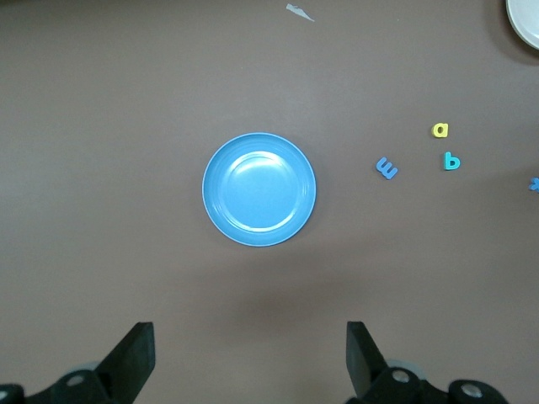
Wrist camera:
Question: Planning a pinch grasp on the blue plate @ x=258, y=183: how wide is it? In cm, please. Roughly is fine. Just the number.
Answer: 20

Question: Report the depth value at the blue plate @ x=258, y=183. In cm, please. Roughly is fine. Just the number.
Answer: 58

